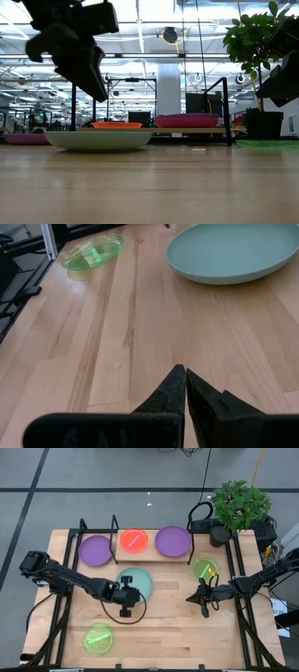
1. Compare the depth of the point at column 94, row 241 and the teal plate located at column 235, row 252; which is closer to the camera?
The teal plate located at column 235, row 252
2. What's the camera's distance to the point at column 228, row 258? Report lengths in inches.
12.4 inches
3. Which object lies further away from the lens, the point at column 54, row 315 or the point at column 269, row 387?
The point at column 54, row 315
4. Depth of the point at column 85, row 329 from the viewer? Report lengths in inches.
11.9 inches
